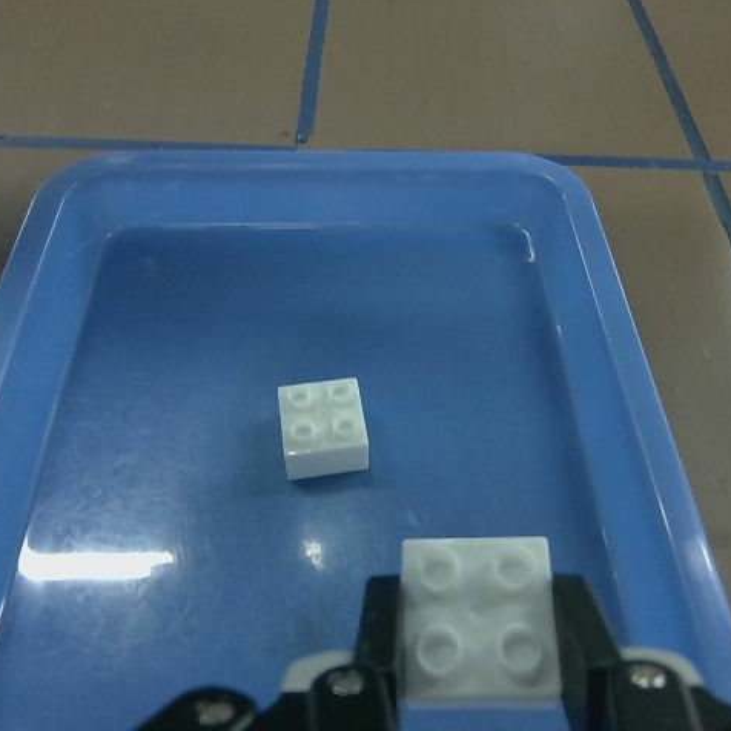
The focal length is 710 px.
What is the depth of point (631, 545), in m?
0.256
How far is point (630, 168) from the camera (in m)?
0.419
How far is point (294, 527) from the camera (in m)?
0.268
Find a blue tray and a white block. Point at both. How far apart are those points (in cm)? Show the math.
Blue tray: at (129, 555), depth ≈ 25.8 cm
White block: at (323, 424), depth ≈ 27.3 cm
Difference in the image plane ≈ 8.2 cm
Depth difference = 27.3 - 25.8 = 1.5 cm
Total distance = √(difference in the image plane² + depth difference²) = √(8.2² + 1.5²) = 8.3 cm
